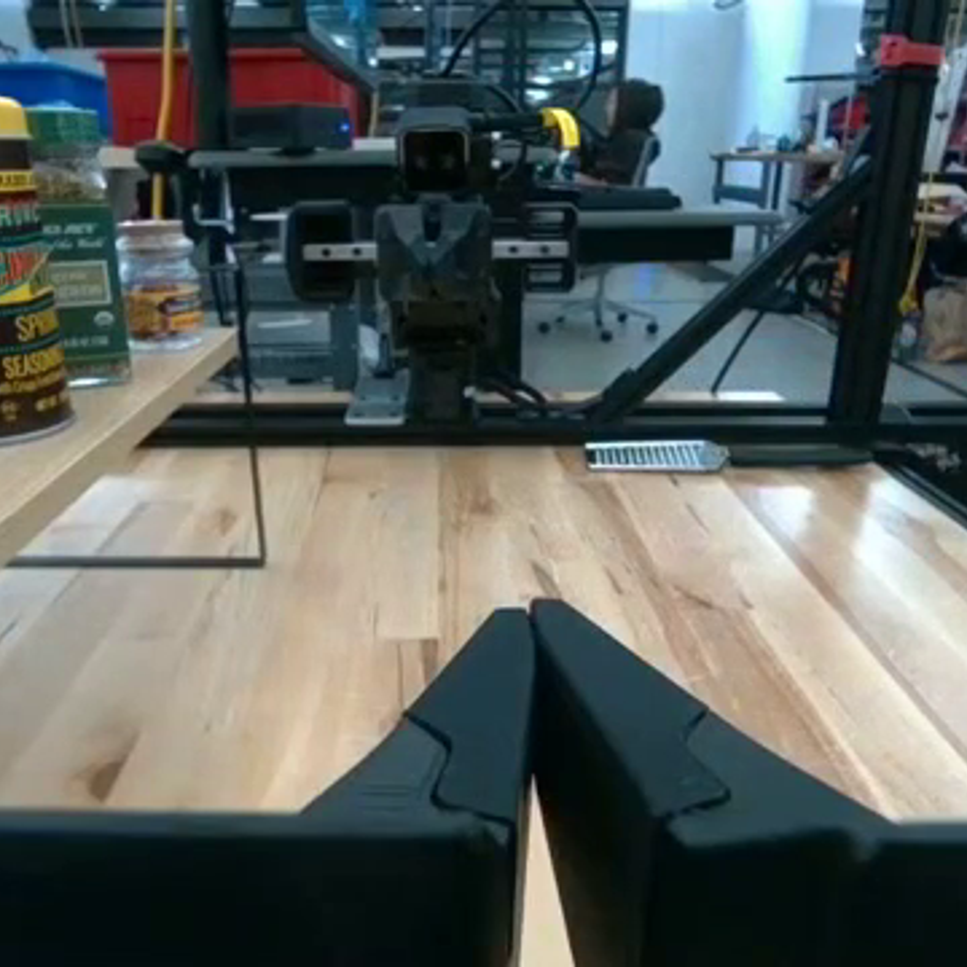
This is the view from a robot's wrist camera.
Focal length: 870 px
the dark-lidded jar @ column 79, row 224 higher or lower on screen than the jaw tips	higher
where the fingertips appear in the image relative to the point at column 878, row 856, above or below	above
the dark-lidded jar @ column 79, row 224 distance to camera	353 mm
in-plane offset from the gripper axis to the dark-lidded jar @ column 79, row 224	166 mm to the left / 38 mm up
